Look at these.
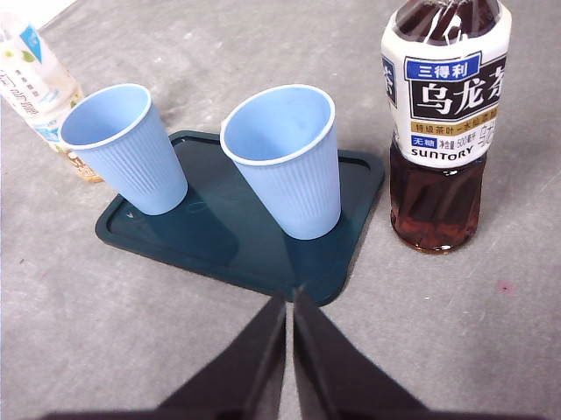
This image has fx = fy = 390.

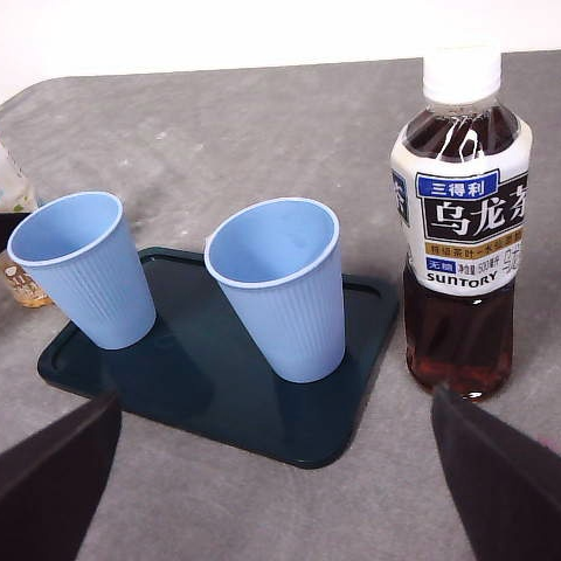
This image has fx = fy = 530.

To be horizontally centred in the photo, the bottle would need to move left.
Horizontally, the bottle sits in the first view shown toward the left.
